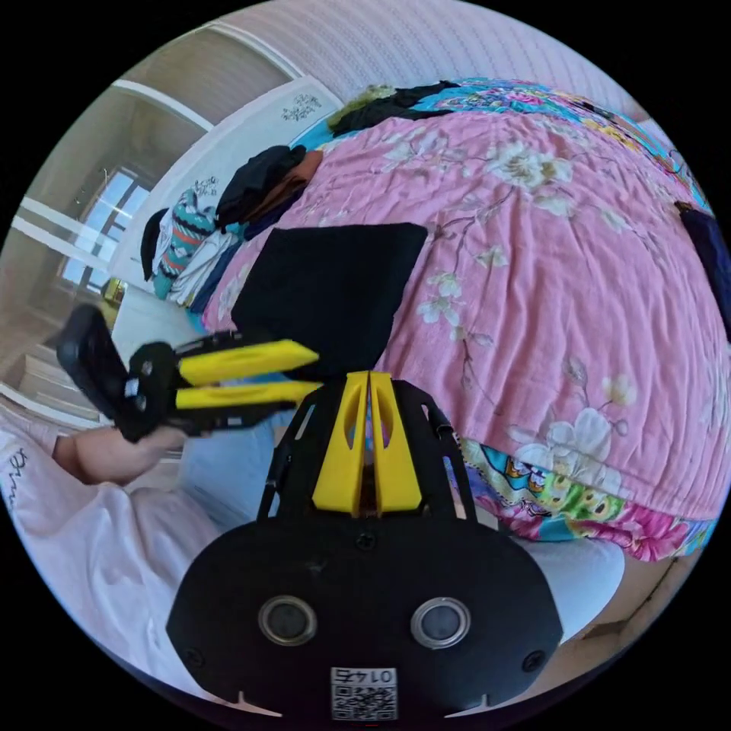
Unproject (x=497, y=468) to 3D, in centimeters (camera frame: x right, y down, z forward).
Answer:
(13.1, 9.5, 17.9)

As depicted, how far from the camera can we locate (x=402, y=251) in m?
0.249

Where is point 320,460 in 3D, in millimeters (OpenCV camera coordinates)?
(-16, 31, 71)

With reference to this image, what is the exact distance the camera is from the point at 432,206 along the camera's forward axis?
0.265 metres

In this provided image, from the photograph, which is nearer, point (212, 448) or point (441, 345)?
point (441, 345)

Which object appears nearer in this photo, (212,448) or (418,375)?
(418,375)

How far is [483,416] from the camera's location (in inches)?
7.23

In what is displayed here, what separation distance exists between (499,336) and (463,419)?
0.295ft

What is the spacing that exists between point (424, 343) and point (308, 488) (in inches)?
7.64

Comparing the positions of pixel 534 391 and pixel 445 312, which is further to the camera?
pixel 445 312

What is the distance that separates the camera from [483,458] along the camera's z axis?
18.7 cm

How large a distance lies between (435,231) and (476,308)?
0.444 ft

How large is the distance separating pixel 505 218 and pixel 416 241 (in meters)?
0.131

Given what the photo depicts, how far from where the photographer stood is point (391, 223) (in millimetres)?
267

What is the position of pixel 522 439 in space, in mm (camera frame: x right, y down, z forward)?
(144, 61, 162)

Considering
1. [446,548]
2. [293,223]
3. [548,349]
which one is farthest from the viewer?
[293,223]

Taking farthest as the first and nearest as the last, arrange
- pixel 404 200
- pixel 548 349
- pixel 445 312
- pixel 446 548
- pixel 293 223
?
pixel 293 223 > pixel 404 200 > pixel 445 312 > pixel 548 349 > pixel 446 548

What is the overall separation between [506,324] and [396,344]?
0.122m

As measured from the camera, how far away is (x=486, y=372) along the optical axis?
0.189 metres

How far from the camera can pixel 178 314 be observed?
0.987m

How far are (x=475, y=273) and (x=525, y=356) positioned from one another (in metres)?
0.111

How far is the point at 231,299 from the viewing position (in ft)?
1.647

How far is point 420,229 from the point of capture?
0.805 feet
